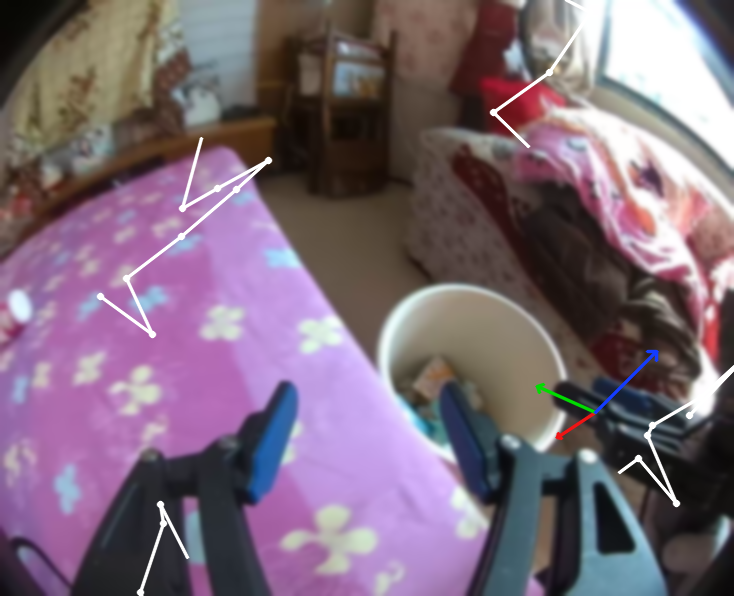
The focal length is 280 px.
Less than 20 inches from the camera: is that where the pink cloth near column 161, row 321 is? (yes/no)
yes
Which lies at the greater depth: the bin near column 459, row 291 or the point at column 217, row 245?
bin near column 459, row 291
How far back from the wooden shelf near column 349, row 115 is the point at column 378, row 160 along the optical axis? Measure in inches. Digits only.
6.4
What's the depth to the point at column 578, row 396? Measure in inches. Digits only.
5.2
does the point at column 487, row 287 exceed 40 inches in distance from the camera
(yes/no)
no
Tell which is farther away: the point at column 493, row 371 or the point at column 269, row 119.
point at column 269, row 119
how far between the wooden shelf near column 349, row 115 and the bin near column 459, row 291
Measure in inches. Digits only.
45.8
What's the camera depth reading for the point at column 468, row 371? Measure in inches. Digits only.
19.5
